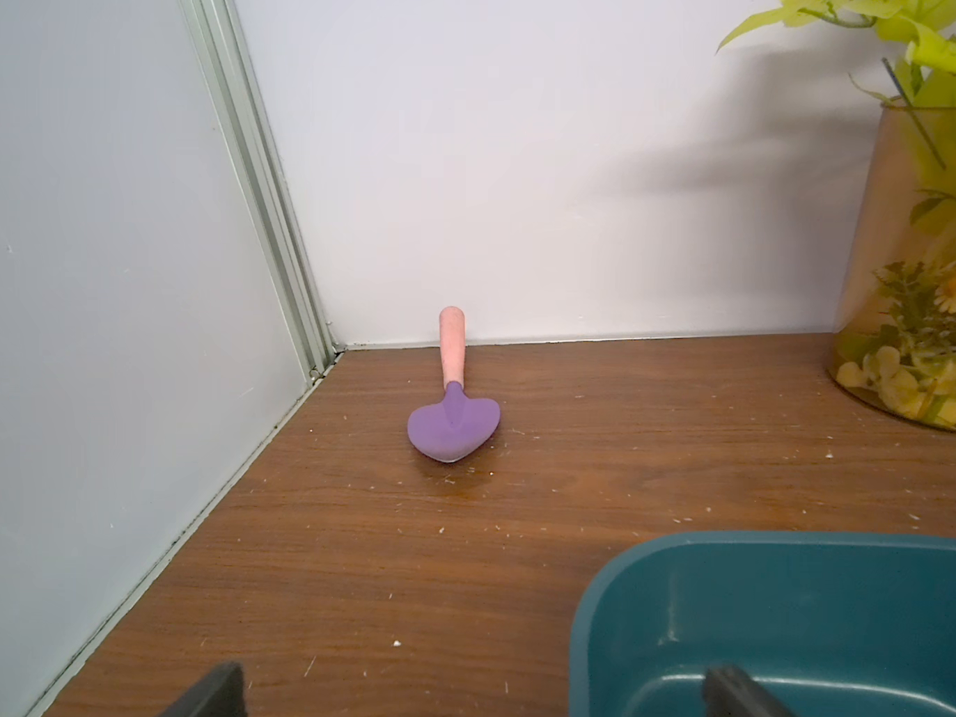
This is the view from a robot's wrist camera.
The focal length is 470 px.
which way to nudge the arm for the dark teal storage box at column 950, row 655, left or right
The answer is right.

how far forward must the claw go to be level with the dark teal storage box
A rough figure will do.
5 centimeters forward.

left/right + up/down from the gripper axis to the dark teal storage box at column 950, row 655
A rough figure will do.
It's 18 centimeters right and 6 centimeters down in the gripper's frame.

